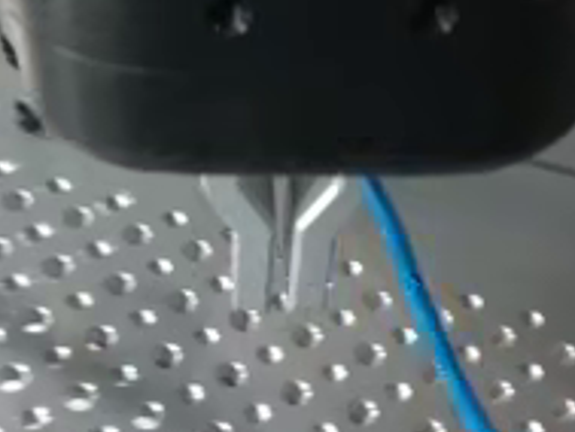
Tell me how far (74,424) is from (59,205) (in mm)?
76

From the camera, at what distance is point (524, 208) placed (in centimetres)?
33.6

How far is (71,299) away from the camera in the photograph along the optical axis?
0.277 meters

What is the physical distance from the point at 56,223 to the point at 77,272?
20mm

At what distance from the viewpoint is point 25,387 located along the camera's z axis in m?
0.256

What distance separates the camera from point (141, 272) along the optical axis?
28.7cm

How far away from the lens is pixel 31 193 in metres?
0.297

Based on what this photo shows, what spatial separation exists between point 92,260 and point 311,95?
0.211 m

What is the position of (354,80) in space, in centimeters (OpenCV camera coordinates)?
(0.6, -1.2, 8.5)

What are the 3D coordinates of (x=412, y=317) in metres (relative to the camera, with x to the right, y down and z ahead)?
(0.039, 0.032, 0.297)

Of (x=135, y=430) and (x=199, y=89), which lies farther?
(x=135, y=430)

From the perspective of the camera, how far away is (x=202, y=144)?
91 millimetres

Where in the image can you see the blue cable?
(442, 360)

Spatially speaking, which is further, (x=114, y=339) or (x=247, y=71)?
(x=114, y=339)

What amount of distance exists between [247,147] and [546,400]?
224mm

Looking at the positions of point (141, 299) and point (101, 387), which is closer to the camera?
point (101, 387)

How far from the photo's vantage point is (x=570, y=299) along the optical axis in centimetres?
31.5

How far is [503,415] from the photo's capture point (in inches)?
11.15
